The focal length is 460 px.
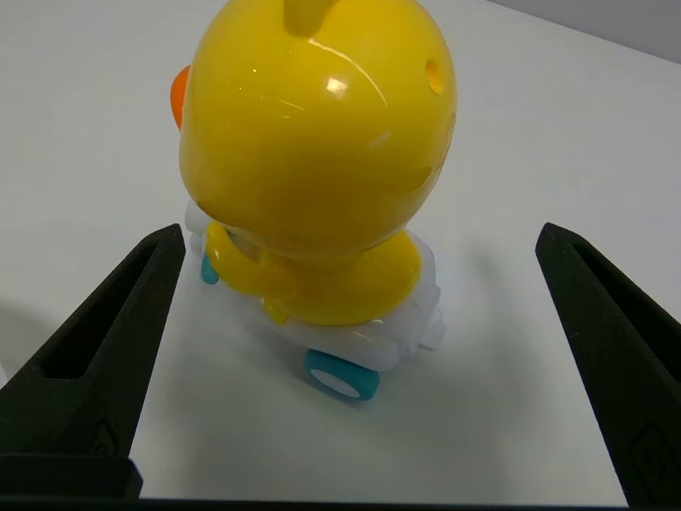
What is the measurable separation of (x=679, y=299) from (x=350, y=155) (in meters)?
0.18

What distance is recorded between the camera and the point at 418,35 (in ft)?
0.27

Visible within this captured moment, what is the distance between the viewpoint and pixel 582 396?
16.9 centimetres

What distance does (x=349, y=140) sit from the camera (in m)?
0.08

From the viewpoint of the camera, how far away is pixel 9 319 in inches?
6.62

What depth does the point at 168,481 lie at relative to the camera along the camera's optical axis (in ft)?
0.48

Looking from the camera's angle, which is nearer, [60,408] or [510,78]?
[60,408]

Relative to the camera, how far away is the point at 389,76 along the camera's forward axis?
0.257 feet

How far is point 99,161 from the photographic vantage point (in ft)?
0.68

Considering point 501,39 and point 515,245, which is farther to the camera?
point 501,39

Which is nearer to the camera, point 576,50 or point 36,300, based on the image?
point 36,300

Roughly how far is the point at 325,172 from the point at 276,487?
4.50 inches

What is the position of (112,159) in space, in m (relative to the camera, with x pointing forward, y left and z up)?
(0.209, 0.106, 0.045)

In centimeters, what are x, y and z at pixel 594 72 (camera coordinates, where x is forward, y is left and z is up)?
(25.8, -13.9, 10.0)

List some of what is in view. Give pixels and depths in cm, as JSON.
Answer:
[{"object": "duck", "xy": [316, 141], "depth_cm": 7.8}]

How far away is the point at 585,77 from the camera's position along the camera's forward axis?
0.26 m

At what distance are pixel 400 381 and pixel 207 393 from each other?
0.07m

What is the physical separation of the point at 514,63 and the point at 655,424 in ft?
0.76
